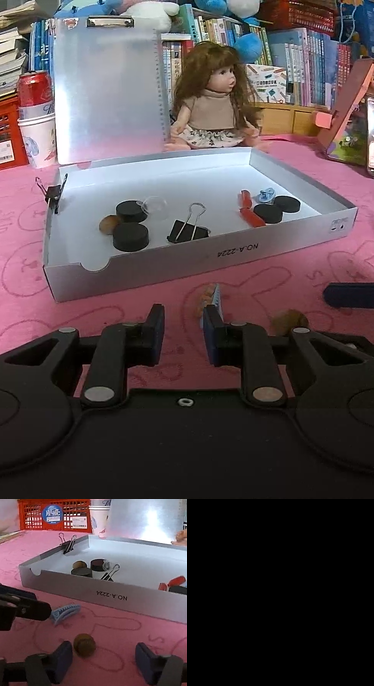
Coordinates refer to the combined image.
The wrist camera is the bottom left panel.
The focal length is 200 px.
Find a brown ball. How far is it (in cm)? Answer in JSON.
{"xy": [84, 645], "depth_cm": 16.5}
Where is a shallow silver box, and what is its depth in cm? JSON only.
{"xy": [133, 598], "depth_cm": 21.9}
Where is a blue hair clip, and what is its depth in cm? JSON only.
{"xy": [65, 611], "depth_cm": 21.5}
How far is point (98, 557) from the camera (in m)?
0.397
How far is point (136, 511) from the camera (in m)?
0.542
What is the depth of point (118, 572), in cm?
32.8
